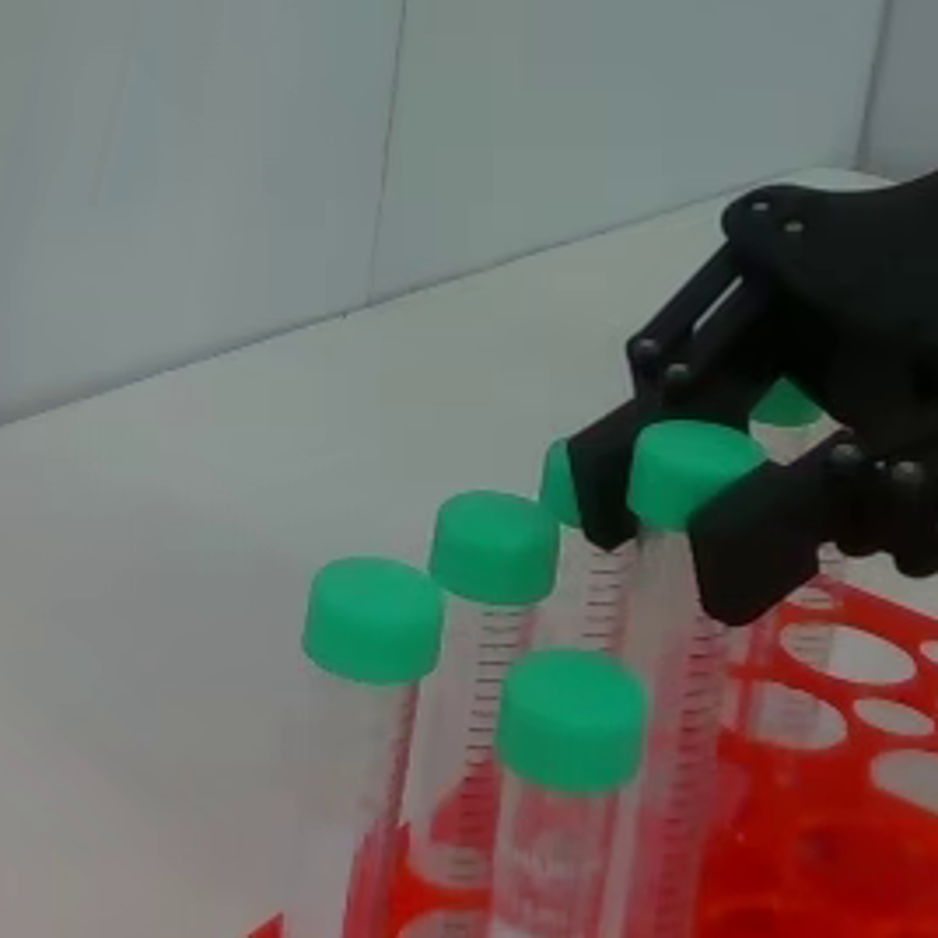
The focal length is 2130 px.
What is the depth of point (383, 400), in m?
0.700
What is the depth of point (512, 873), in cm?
30.5
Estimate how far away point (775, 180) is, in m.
1.001
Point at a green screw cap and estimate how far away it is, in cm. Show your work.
Pixel: (376, 610)
Endpoints: (310, 610), (438, 632)
Size in pixels = √((438 - 310)² + (632 - 610)²) = 130 px
Real size ≈ 1.9 cm
Depth = focal length · real size / size in pixels = 2130 · 1.9 / 130 = 31.1 cm
